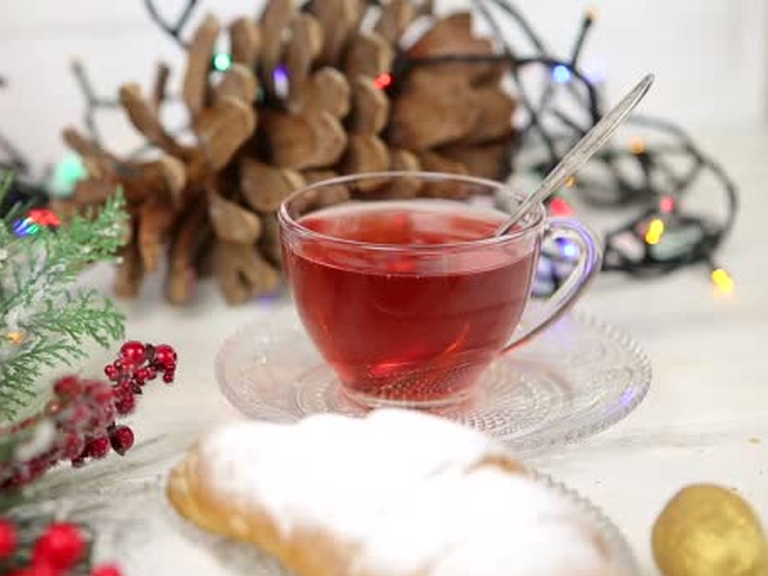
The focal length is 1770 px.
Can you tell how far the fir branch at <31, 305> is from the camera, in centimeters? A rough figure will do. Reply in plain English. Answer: The depth is 57 cm.
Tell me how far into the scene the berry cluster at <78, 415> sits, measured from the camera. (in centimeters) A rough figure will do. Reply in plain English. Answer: About 49 cm from the camera.
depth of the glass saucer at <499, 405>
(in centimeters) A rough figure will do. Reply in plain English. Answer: 58 cm from the camera.
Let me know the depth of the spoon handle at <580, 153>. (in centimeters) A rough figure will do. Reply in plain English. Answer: The camera is 57 cm from the spoon handle at <580, 153>.
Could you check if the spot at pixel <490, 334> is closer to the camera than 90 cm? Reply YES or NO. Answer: YES
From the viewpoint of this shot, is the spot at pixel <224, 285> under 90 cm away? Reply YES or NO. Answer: YES
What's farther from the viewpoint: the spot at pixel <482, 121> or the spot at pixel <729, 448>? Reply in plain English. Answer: The spot at pixel <482, 121>.
